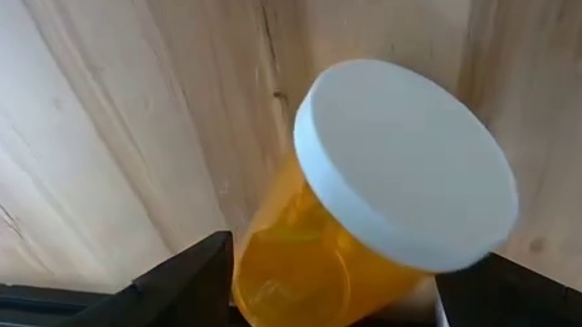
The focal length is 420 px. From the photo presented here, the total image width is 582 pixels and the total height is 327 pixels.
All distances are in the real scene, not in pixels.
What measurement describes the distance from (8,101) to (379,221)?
13.2 cm

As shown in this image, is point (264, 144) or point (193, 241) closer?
point (264, 144)

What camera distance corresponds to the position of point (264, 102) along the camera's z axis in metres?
0.121

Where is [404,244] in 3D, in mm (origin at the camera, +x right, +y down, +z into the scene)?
(19, 14, 69)

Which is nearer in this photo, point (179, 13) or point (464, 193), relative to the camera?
point (464, 193)

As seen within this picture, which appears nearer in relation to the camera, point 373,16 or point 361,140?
point 361,140

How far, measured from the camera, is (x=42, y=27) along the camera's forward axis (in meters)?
0.121

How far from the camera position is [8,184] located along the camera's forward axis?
170 mm

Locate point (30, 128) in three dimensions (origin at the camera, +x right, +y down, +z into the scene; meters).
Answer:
(-0.090, -0.012, 0.147)

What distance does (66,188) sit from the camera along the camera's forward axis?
165mm

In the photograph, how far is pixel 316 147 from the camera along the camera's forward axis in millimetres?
74

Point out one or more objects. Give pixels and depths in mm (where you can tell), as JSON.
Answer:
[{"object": "white cap", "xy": [405, 158], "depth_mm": 77}, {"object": "orange bottle", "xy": [340, 242]}]

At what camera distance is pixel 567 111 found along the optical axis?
4.22 inches

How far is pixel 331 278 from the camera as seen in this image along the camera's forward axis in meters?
0.097

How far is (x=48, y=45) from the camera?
0.406 ft

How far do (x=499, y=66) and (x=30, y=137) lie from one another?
15.2cm

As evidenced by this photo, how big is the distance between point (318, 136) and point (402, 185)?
17 mm

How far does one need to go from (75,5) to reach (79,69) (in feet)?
0.065
